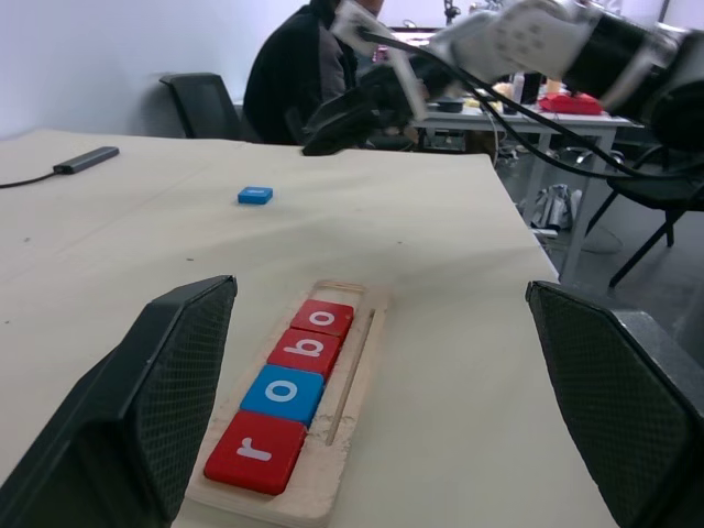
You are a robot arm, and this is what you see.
Comparing how far pixel (243,482) and pixel (245,194) are from the camera, the nearer is pixel (243,482).
Pixel (345,484) appears at a camera distance of 20.0 centimeters.
The distance between the lens and pixel (609,490) is 7.2 centimeters.
Going straight from pixel (350,340) to pixel (609,490) covers 21.0 centimeters.
The camera is separated from pixel (207,288) by 8.9 centimeters.
Pixel (345,484) and pixel (245,194) are 38.0 centimeters apart.
Between pixel (350,340) and pixel (597,95), the one closer to the camera is pixel (350,340).
The actual distance between pixel (243,482) and pixel (597,95) is close to 36.7 centimeters.
